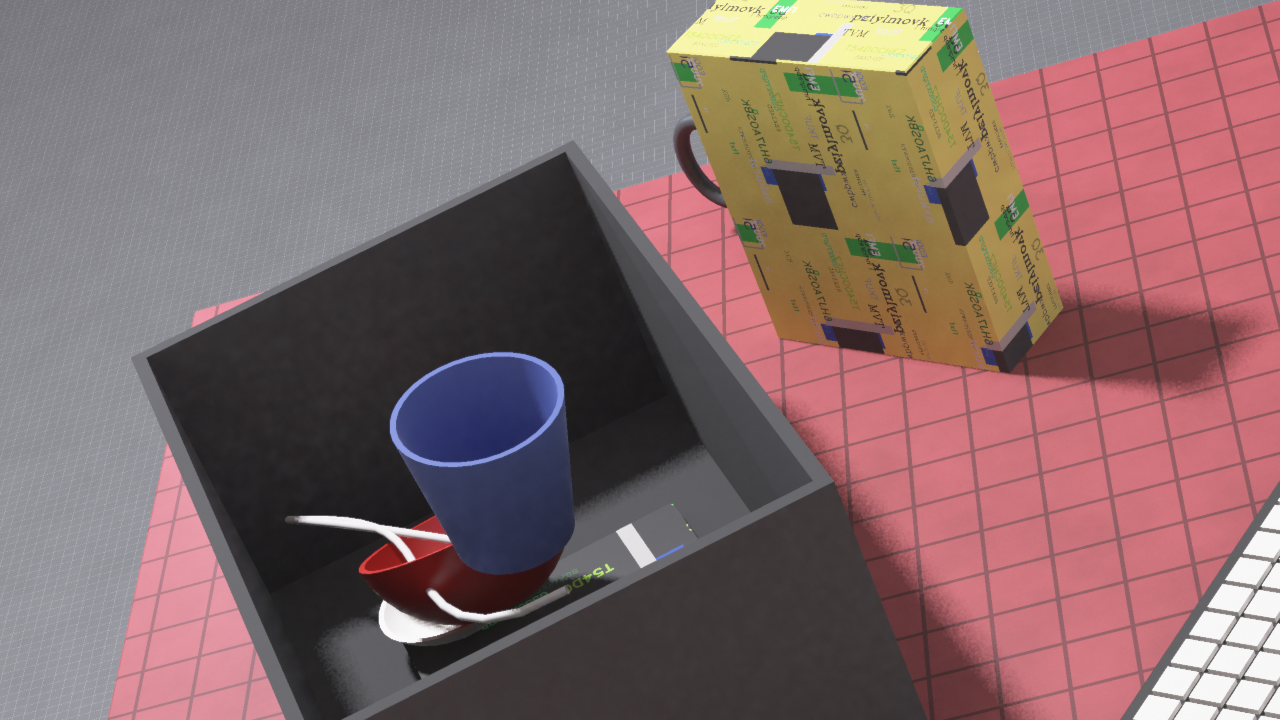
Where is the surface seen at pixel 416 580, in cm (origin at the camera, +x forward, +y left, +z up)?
(165.7, 10.9, -10.8)

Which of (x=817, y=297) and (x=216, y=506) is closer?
(x=216, y=506)

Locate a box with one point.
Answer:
[869,177]

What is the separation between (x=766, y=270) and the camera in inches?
73.38

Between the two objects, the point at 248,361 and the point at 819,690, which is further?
the point at 248,361

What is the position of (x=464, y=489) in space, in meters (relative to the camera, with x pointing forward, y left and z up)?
(1.573, 0.081, -0.060)

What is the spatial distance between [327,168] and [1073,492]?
2.08 meters

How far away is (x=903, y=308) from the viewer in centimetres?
181.5

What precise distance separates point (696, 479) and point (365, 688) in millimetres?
209

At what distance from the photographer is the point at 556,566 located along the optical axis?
1.77m

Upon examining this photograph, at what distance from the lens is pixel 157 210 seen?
3.74 meters

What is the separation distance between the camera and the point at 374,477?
1.85 meters

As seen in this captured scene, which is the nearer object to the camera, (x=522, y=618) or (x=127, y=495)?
(x=522, y=618)

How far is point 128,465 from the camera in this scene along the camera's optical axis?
3.33 m

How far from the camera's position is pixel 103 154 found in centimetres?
389.3

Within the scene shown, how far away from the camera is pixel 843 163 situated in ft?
5.79

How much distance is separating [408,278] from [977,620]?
367 millimetres

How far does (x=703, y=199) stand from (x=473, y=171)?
154.5 cm
